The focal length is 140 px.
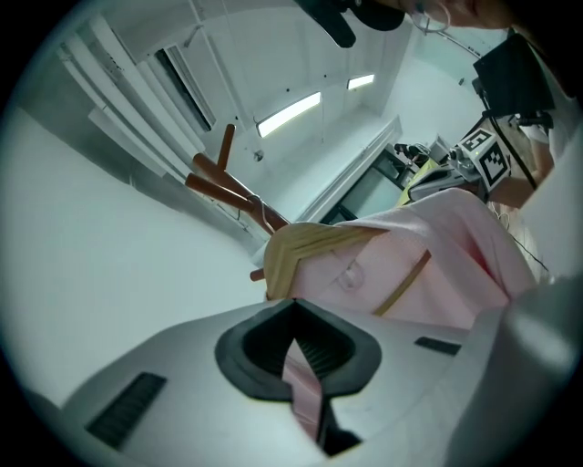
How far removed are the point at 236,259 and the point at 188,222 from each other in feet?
1.96

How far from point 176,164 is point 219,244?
82.7 cm

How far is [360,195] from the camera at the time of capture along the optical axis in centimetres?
253.8

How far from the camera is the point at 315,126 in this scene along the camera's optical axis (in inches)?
87.68

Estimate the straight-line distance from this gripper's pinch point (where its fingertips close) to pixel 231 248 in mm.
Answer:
1562

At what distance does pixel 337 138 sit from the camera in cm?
245.3

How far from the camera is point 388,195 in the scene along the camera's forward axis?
244.0 cm

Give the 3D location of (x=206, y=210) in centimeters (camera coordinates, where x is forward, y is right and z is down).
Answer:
(159.1, -110.5, -28.9)

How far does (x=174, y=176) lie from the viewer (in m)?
0.84

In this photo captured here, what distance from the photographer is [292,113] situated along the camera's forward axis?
1435 mm

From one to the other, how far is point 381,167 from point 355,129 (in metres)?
1.01

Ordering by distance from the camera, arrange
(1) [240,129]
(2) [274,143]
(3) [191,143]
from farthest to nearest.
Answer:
(2) [274,143] → (1) [240,129] → (3) [191,143]

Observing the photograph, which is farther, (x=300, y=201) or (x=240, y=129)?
(x=300, y=201)

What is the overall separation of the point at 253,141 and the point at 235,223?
3.718 ft

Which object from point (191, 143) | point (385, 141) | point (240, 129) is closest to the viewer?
point (191, 143)

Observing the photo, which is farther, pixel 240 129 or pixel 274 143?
pixel 274 143

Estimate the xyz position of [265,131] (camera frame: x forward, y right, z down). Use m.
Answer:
(1.346, -0.304, -1.150)

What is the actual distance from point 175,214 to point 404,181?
150.14 inches

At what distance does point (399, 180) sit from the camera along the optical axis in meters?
2.43

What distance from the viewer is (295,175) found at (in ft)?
7.51

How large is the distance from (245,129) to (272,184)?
1013mm

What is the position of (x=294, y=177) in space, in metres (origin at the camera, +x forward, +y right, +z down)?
(2.280, 0.043, -0.958)

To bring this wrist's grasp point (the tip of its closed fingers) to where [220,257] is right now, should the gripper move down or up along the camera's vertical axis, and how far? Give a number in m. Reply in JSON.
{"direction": "down", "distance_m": 0.165}

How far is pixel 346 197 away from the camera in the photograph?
2.57 m

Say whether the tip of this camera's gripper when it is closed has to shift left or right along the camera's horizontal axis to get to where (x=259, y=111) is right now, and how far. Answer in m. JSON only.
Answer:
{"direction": "left", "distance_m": 0.413}

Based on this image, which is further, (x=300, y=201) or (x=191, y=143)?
(x=300, y=201)

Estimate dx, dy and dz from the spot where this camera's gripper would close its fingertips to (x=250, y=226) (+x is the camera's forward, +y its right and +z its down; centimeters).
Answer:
(186.0, -62.8, -14.2)
